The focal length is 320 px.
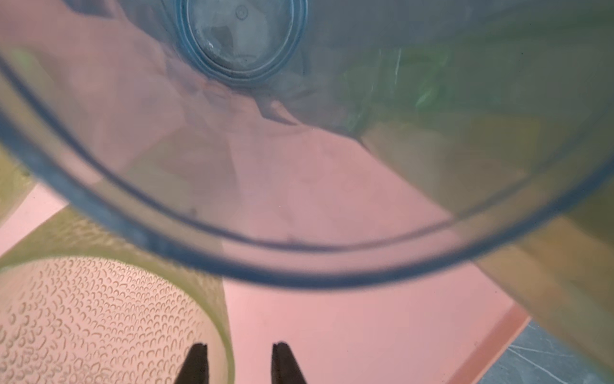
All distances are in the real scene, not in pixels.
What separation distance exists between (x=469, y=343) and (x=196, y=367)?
239 millimetres

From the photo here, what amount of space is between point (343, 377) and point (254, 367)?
0.066 metres

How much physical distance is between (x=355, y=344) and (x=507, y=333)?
10.5 cm

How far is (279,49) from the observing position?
15.6 centimetres

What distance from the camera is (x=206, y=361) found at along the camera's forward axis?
3.30 inches

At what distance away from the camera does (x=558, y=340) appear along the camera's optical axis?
0.960 ft

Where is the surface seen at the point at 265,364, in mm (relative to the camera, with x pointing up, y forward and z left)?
(-109, 223, 31)

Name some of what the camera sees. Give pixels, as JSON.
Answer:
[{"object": "dimpled yellow tumbler", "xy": [76, 345]}]

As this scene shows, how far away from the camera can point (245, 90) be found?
0.157 metres

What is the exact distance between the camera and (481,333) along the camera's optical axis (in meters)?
0.263

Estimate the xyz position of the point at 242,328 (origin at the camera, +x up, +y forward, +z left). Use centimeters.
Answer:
(-8.2, 20.7, 4.4)

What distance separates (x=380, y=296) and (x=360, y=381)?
2.75 inches

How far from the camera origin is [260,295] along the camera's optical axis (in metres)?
0.202

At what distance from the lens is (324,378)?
0.241 meters

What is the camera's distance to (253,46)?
151mm
